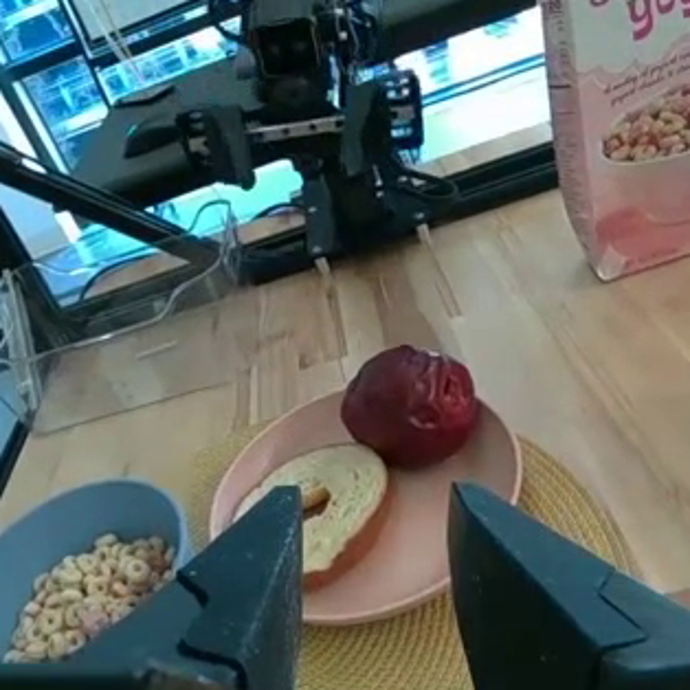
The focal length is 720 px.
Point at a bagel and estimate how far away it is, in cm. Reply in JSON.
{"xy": [341, 477], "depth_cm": 45.0}
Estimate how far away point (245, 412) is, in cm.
59.2
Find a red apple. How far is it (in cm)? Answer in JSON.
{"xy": [409, 412], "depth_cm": 42.8}
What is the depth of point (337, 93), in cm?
54.8
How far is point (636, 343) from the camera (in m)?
0.50
